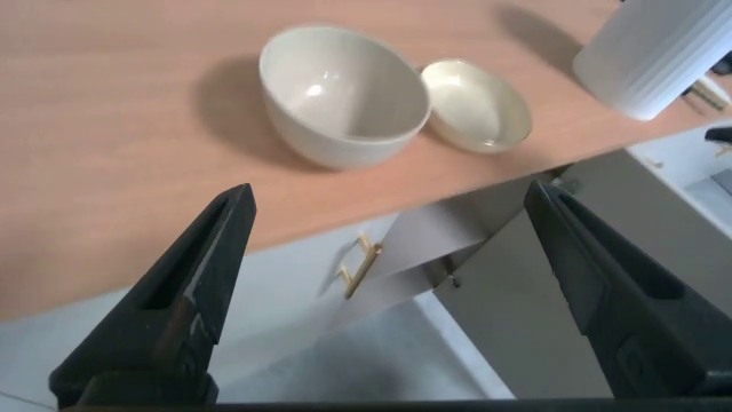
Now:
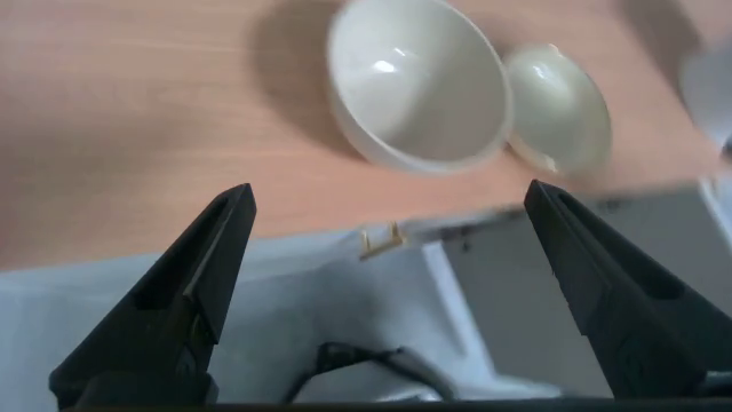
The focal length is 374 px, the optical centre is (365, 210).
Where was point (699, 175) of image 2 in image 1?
[623, 141]
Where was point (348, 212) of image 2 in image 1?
[312, 214]
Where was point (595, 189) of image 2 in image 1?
[536, 162]
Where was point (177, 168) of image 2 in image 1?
[142, 203]
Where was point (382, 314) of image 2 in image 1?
[395, 380]
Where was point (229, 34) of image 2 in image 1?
[174, 96]
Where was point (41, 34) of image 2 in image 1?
[1, 119]
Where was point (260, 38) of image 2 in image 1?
[203, 95]
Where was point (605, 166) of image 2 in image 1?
[538, 143]
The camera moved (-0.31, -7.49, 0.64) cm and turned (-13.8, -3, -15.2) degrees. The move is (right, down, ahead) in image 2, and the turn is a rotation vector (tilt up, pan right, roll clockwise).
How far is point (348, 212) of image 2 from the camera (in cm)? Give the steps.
Same point in image 1: (312, 214)
Lens distortion: small
With the camera's turn undone = (312, 214) rotated by (13.8, 3, 15.2) degrees = (343, 112)
Parallax in y = 112 - 212 = -100 px
Pixels from centre = 112 - 210 = -98 px
Depth = (focal length · move down - pixels from centre · move ahead) / parallax = (374 · (-7.49) - (-98) · 0.64) / (-100) = (-2801.26 - (-62.72)) / (-100) = -2738.54 / (-100) = 27.4 cm
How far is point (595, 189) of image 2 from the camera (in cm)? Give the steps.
Same point in image 1: (536, 162)
Lens distortion: small
With the camera's turn undone = (536, 162) rotated by (13.8, 3, 15.2) degrees = (589, 119)
Parallax in y = 119 - 189 = -70 px
Pixels from centre = 119 - 210 = -91 px
Depth = (focal length · move down - pixels from centre · move ahead) / parallax = (374 · (-7.49) - (-91) · 0.64) / (-70) = (-2801.26 - (-58.24)) / (-70) = -2743.02 / (-70) = 39.2 cm
